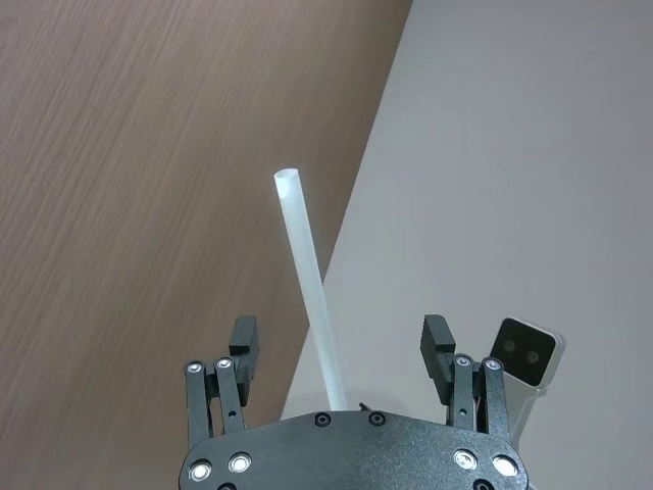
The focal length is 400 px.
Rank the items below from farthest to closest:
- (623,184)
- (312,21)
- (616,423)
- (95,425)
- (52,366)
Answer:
(623,184), (616,423), (312,21), (95,425), (52,366)

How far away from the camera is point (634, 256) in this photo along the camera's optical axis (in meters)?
0.65

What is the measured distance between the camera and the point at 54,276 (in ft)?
0.99

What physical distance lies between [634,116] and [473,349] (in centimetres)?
49.3

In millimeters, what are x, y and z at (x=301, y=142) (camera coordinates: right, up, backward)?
(-36, 156, -600)

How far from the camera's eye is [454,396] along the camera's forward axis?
0.477ft

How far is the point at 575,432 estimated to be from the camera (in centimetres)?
62.7

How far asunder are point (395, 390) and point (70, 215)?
60.6 centimetres

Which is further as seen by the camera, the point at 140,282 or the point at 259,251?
the point at 259,251

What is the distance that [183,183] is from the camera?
0.40m

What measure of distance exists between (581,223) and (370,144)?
418 mm

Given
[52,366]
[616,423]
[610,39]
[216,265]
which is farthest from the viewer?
[610,39]

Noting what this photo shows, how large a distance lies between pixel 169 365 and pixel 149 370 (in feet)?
0.10

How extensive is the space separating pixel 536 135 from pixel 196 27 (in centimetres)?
63.3

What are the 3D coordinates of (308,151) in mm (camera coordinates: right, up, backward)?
(-26, 148, -627)

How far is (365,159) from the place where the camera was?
2.760 ft

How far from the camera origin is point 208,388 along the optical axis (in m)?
0.15

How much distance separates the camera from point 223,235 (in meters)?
0.48

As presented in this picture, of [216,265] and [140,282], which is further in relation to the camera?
[216,265]

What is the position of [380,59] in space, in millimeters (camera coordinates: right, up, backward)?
(111, 381, -813)

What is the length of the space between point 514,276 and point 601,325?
0.491 ft

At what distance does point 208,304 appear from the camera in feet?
1.59

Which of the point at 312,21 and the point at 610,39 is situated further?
the point at 610,39
